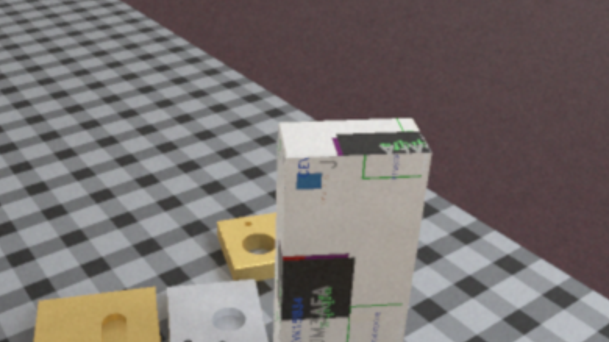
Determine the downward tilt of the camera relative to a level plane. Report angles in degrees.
about 32 degrees
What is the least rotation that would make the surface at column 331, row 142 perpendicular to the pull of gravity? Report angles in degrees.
about 0 degrees
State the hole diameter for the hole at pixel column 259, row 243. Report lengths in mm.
about 26 mm
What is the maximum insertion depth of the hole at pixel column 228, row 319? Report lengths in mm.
about 7 mm
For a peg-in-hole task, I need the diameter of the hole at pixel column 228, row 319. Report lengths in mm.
about 22 mm
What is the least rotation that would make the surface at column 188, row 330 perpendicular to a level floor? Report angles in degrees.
about 90 degrees
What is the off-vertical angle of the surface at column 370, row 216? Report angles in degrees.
about 0 degrees
